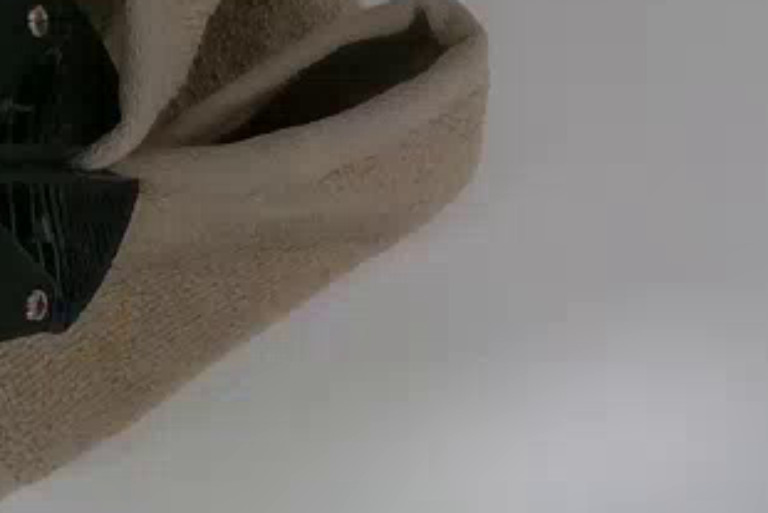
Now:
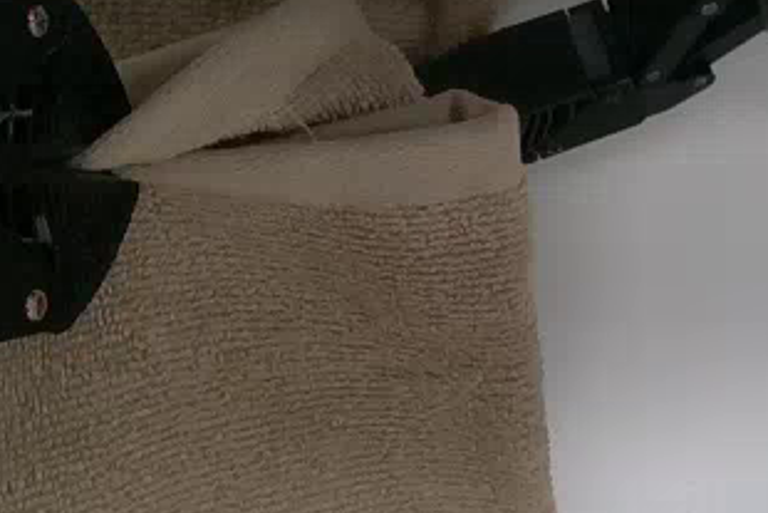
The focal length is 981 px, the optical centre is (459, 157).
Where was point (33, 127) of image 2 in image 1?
on the gripper
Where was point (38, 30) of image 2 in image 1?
on the gripper
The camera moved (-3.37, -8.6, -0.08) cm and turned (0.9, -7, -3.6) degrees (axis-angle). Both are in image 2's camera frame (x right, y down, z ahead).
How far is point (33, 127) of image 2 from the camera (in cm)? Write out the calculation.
In image 1: it moves with the camera, so can't triangulate
Estimated depth ≈ 15.7 cm
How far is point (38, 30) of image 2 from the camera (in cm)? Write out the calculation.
In image 1: it moves with the camera, so can't triangulate
Estimated depth ≈ 15.4 cm
